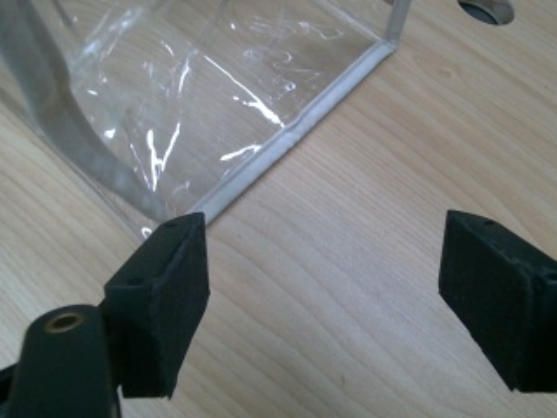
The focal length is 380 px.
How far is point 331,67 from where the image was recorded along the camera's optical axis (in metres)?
0.23

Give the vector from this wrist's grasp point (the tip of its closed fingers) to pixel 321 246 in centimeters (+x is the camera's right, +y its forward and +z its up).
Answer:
(0.7, 6.6, -1.1)

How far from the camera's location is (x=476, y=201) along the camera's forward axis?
0.20 meters

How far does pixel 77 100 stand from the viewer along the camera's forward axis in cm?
19.8

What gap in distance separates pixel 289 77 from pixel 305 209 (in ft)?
0.29

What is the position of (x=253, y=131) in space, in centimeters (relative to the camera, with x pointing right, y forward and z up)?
(-1.3, 20.3, 4.1)

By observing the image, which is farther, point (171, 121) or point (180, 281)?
point (171, 121)

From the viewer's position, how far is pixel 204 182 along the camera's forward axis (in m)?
0.19

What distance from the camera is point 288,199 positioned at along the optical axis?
0.614 feet

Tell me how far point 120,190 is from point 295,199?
3.22 inches

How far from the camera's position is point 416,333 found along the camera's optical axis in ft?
0.55

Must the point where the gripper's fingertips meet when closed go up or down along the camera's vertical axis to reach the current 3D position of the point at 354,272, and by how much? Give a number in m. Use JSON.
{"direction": "down", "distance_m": 0.023}

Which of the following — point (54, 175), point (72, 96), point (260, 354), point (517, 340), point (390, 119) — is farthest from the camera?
point (390, 119)

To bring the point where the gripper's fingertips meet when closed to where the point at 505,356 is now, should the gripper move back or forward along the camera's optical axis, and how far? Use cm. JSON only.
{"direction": "back", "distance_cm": 4.0}

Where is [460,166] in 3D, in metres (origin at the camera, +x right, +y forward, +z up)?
(0.104, 0.212, 0.024)

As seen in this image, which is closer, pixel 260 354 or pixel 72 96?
pixel 260 354

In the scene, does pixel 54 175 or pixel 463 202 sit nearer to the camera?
pixel 54 175

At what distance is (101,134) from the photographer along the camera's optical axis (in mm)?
190

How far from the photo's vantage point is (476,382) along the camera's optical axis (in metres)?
0.16

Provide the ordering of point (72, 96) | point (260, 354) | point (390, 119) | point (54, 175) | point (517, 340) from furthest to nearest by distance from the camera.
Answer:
point (390, 119)
point (72, 96)
point (54, 175)
point (260, 354)
point (517, 340)

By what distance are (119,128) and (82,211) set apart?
0.05m

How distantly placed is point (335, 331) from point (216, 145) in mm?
108

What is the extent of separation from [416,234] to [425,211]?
0.01 metres

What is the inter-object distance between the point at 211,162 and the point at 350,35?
137mm

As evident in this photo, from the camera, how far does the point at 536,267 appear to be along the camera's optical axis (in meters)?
0.07

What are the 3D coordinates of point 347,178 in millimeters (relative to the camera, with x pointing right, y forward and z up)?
(36, 197, 16)

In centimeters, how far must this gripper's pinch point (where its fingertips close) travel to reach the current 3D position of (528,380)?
6.1
